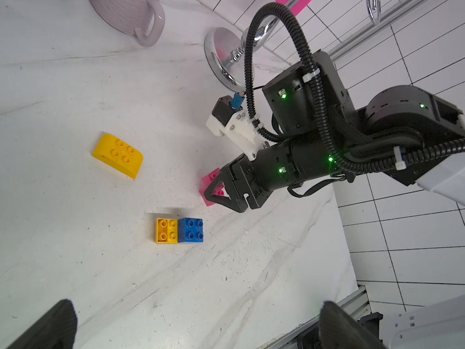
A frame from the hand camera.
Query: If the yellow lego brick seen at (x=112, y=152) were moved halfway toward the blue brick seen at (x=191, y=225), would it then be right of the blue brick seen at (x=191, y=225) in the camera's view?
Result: no
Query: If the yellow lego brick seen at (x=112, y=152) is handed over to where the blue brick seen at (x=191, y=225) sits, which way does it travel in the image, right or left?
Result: right
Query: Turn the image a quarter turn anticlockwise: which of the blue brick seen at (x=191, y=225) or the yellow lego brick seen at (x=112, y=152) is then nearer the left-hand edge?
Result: the yellow lego brick
